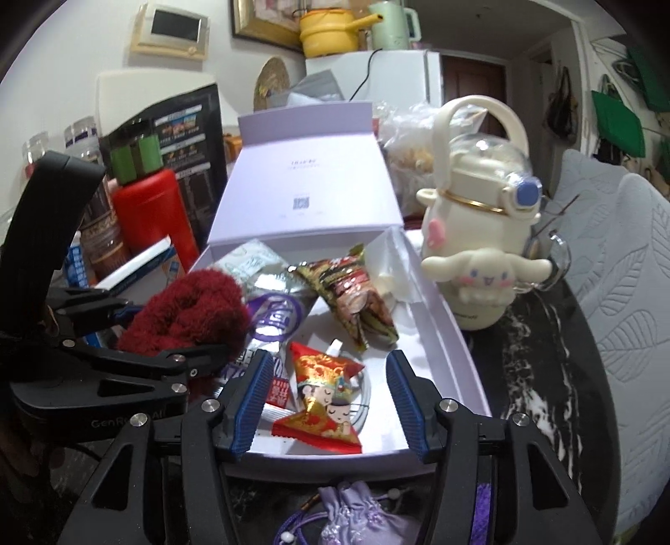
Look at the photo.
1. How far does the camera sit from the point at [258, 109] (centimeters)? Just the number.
50.1
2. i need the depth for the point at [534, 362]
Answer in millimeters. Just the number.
173
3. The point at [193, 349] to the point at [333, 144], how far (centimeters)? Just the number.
34.3
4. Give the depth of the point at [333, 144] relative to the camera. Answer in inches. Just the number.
13.8
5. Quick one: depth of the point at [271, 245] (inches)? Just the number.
10.8
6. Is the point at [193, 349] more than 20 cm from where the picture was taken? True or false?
false
